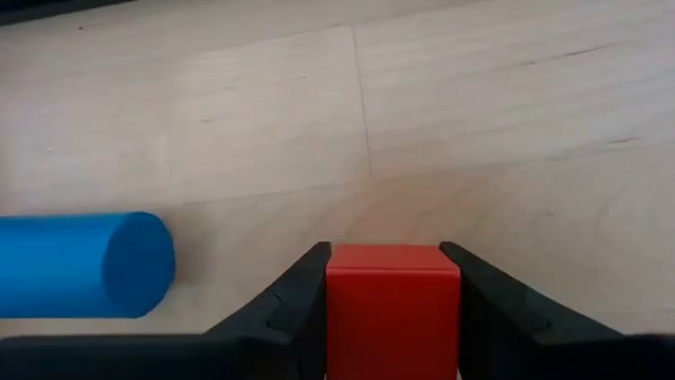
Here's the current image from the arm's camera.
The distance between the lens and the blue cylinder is 81 mm.
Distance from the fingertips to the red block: 36 mm.
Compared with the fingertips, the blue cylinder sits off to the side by 71 mm to the left.
